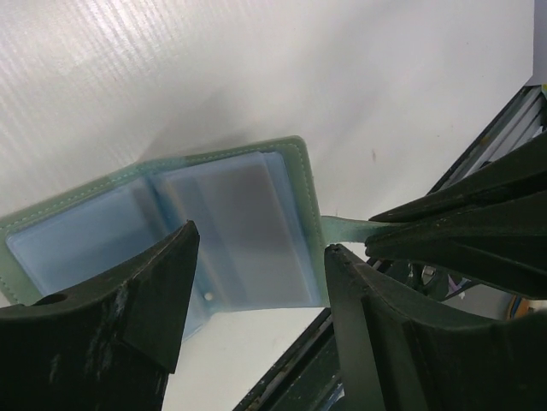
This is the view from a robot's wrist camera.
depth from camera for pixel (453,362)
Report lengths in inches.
Roughly 2.0 inches
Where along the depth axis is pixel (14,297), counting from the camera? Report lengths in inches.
Roughly 5.5 inches
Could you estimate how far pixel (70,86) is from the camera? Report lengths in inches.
Roughly 5.6 inches
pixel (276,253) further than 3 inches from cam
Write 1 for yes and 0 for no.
1
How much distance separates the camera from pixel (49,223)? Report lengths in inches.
Roughly 5.6 inches
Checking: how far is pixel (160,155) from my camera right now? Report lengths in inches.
Roughly 6.8 inches
